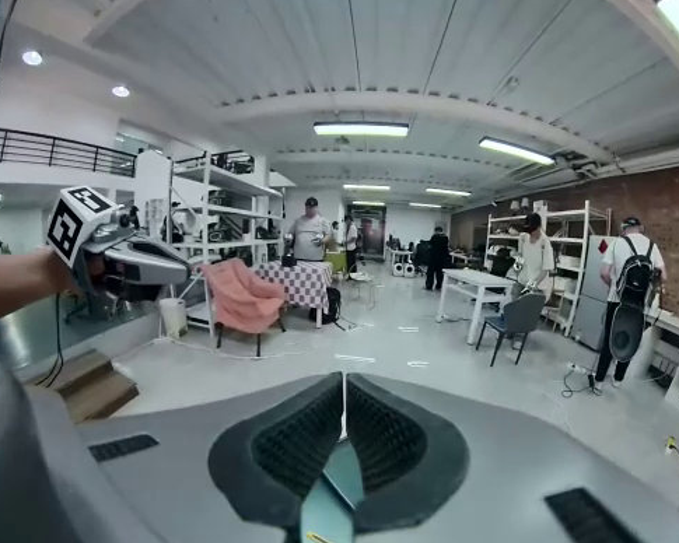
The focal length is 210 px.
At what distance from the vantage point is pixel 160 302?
212.0 cm

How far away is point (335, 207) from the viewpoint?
5.703 metres

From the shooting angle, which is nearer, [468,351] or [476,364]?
[476,364]

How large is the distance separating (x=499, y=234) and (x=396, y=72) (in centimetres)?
468.4

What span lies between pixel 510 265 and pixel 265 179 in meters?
5.309

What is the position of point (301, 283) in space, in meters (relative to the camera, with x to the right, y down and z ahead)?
(-0.482, 0.153, 2.676)

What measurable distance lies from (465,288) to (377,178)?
3784 millimetres

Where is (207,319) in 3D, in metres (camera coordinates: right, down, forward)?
(-1.655, 0.612, 2.403)

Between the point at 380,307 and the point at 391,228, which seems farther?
the point at 391,228

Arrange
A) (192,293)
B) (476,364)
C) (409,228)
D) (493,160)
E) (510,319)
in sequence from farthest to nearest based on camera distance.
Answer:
(409,228) > (493,160) > (192,293) > (476,364) > (510,319)

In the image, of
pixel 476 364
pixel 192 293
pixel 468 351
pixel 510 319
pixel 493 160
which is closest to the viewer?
pixel 510 319

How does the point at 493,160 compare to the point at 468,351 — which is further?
the point at 493,160

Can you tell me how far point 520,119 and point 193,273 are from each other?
468.2 cm

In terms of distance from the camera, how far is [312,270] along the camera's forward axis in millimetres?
2629

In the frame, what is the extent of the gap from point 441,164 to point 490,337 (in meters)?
3.755

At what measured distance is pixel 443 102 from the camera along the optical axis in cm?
204.9

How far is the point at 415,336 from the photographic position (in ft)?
8.707

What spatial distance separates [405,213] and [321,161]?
104.45 inches

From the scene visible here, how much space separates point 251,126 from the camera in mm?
3105

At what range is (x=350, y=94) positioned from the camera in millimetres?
2205

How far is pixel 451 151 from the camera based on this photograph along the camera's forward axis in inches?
140.89

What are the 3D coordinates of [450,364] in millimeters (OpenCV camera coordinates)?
(1168, 1000, 1990)

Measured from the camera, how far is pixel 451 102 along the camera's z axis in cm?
202.9
